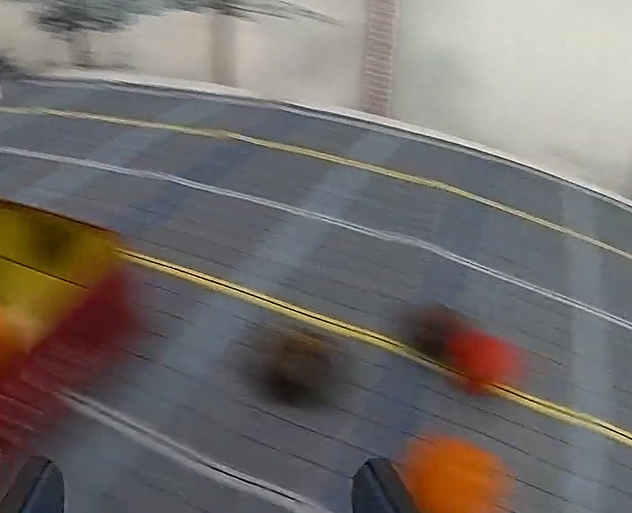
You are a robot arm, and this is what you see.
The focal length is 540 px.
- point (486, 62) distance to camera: 0.811m.
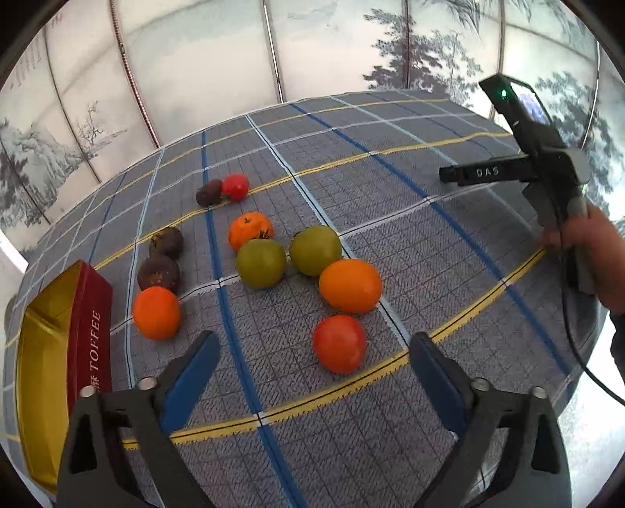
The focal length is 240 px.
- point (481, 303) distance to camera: 0.147m.
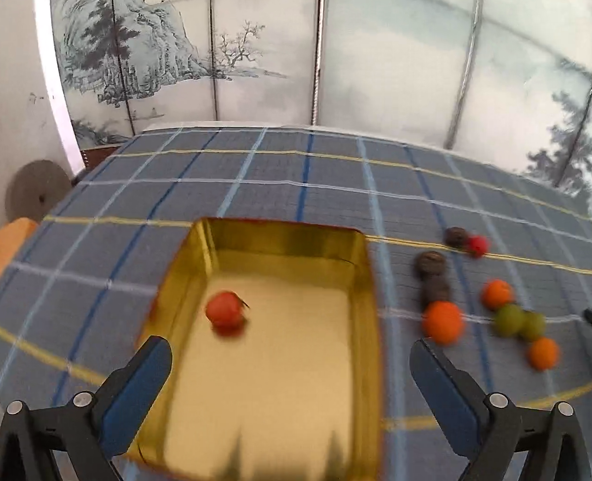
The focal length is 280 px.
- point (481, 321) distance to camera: 0.255m.
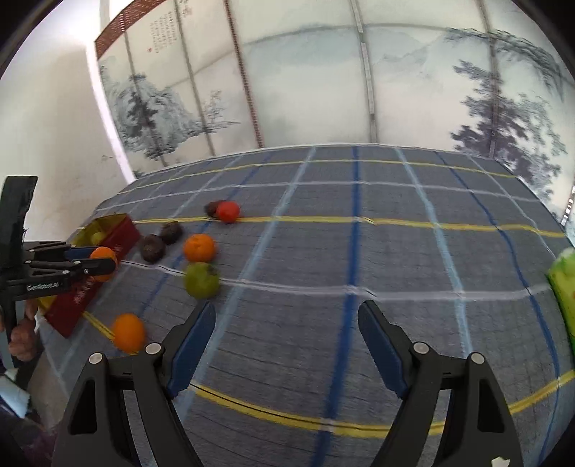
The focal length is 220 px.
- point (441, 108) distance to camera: 0.516m.
